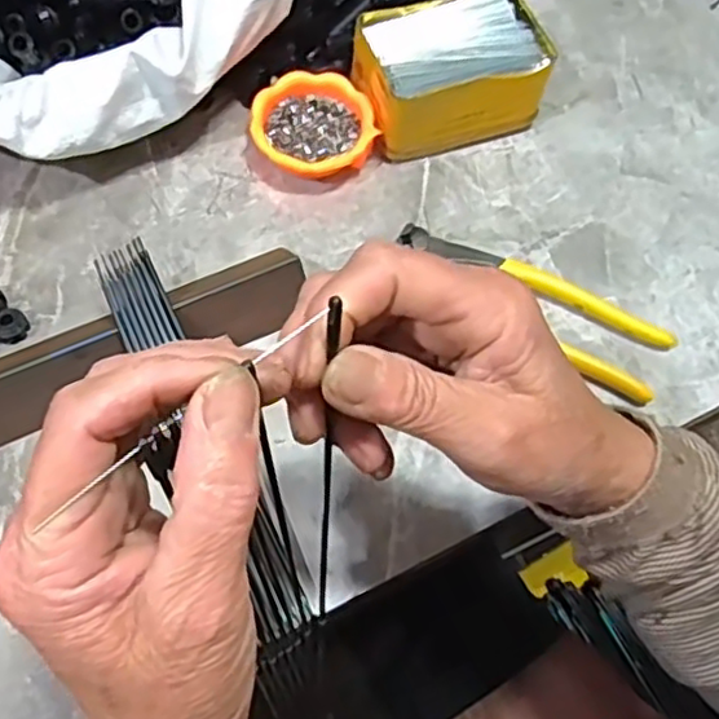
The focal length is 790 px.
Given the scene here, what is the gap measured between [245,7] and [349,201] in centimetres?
13.2

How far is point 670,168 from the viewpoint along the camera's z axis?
53.3cm

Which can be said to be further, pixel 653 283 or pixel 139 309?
pixel 653 283

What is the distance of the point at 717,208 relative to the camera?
0.523 m

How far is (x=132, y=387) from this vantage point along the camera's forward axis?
0.200 m

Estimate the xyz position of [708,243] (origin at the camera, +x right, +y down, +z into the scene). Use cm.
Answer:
(21.6, -7.4, 50.9)

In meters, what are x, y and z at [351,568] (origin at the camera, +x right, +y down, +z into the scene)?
(-0.005, 0.106, 0.410)

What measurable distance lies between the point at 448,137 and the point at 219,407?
1.184 feet

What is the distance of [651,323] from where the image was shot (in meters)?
0.475

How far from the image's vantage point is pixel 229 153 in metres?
0.509

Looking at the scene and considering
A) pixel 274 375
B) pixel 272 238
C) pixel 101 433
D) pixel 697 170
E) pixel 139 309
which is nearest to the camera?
pixel 101 433

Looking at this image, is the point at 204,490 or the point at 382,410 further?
the point at 382,410

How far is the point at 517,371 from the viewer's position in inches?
10.30

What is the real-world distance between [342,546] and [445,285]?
209mm

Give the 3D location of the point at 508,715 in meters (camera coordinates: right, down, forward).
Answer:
(0.093, 0.225, 0.523)

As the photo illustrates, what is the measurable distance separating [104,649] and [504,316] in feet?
0.499

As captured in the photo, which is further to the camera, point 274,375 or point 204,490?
point 274,375

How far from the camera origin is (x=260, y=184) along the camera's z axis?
1.640 ft

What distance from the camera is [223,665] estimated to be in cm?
21.2

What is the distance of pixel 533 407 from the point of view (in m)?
0.261

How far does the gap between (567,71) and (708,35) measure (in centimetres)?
11.7

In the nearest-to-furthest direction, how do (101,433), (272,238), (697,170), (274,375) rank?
1. (101,433)
2. (274,375)
3. (272,238)
4. (697,170)

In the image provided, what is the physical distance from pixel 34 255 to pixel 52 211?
0.111 ft
